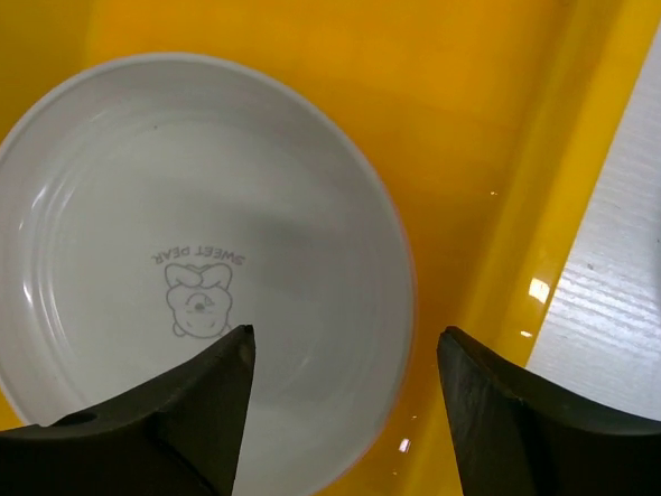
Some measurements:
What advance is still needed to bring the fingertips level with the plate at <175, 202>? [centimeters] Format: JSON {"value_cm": 7.1}
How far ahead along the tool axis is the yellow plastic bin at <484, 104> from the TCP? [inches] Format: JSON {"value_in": 3.7}
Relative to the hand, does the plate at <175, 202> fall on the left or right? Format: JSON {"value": "left"}
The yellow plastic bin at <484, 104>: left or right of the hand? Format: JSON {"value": "right"}
